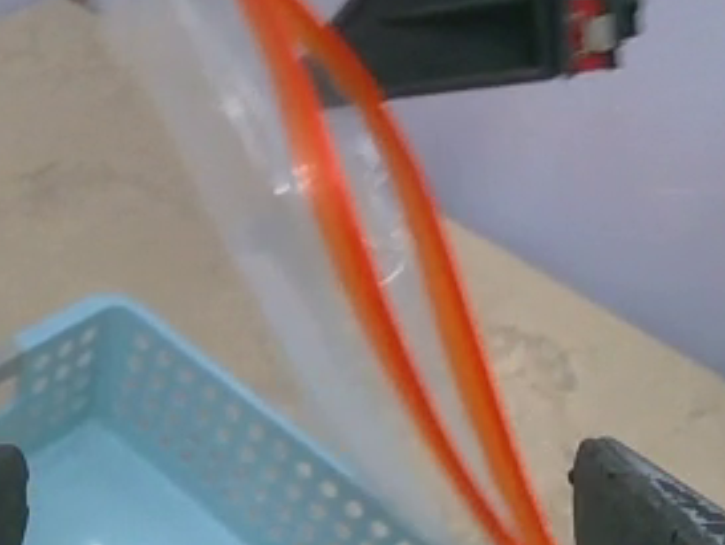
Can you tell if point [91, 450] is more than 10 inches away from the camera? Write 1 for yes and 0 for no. 1
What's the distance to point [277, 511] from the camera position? I'd say 19.7 inches.
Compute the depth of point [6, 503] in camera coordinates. Its depth is about 5.4 inches.
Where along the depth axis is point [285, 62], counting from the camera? Maybe 10.8 inches.
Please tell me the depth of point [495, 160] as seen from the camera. 32.4 inches or so.
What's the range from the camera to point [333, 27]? 12.2 inches from the camera.
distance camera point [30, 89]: It's 30.2 inches away.
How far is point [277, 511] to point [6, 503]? About 14.7 inches.
